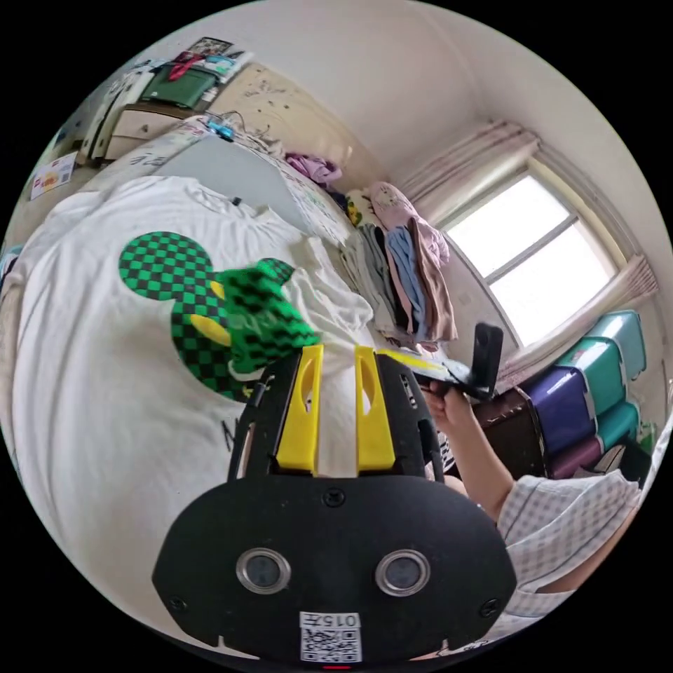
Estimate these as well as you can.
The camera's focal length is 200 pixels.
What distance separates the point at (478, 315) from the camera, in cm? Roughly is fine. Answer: 148
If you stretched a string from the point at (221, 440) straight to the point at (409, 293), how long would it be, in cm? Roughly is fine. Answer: 60
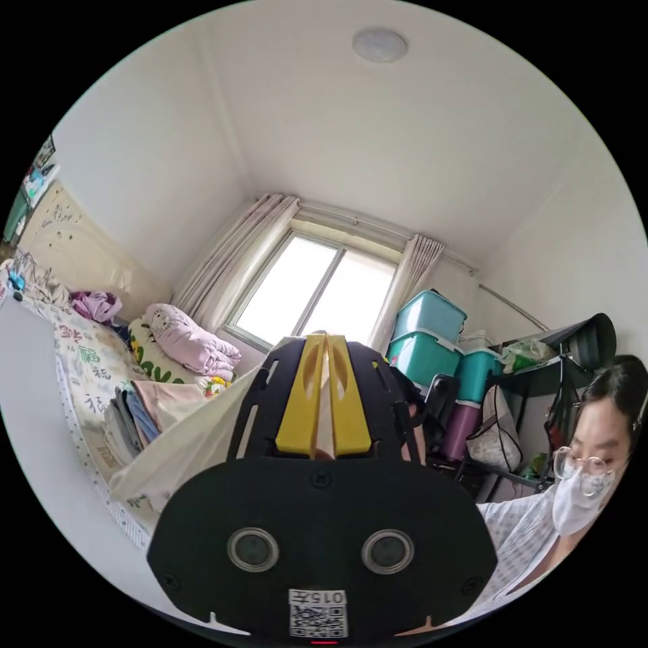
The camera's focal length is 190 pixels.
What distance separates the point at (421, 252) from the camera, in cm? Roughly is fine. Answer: 193
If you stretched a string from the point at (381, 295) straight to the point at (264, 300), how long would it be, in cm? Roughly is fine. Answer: 136
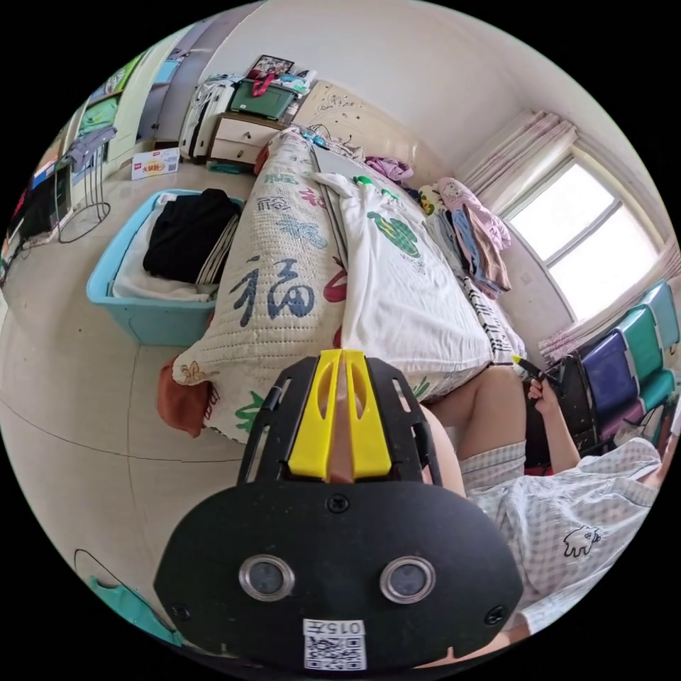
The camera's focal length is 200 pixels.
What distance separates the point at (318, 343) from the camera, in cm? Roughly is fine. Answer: 22
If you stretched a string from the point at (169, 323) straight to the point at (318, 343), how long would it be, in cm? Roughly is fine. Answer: 44
